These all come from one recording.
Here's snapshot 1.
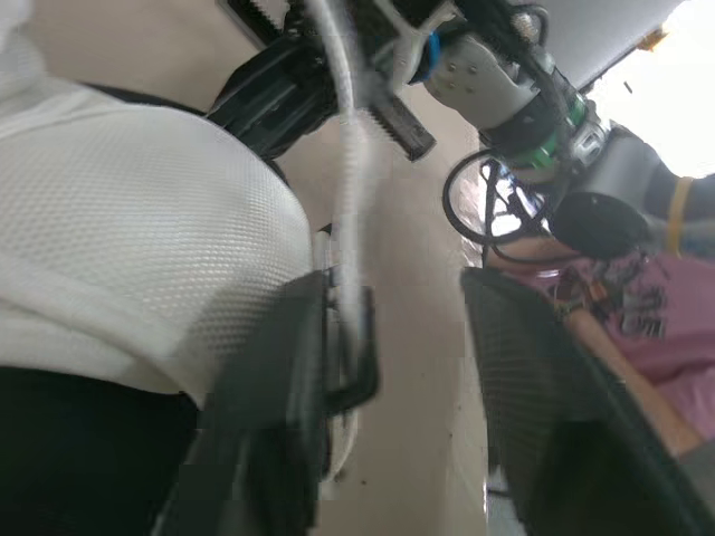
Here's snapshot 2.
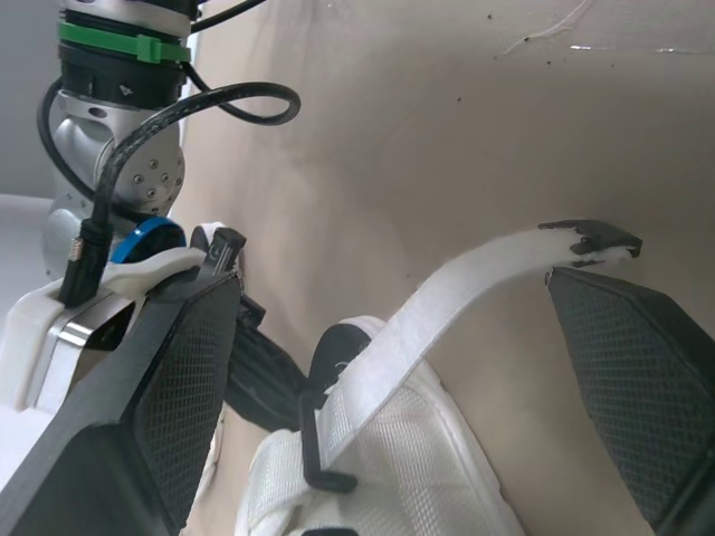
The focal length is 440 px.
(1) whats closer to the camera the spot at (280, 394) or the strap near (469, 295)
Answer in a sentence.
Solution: Of the spot at (280, 394) and the strap near (469, 295), the one in front from the camera's view is the strap near (469, 295).
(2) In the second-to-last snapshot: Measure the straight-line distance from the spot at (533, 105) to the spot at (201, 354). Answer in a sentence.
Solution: The spot at (533, 105) and the spot at (201, 354) are 24.1 centimetres apart.
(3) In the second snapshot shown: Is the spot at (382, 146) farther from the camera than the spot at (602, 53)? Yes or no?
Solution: yes
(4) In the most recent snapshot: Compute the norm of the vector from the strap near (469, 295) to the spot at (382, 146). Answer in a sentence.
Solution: The Euclidean distance from the strap near (469, 295) to the spot at (382, 146) measures 12.2 centimetres.
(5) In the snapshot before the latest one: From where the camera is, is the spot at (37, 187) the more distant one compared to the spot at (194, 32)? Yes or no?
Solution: no
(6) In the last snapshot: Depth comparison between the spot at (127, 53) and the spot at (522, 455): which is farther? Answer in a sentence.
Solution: Of the spot at (127, 53) and the spot at (522, 455), the more remote from the camera is the spot at (127, 53).
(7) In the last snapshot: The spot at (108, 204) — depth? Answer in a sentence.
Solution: The spot at (108, 204) appears at a camera distance of 16.6 centimetres.
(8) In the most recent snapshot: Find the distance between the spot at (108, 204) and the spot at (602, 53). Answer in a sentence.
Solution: In the real scene, the spot at (108, 204) and the spot at (602, 53) are separated by 17.1 centimetres, point to point.
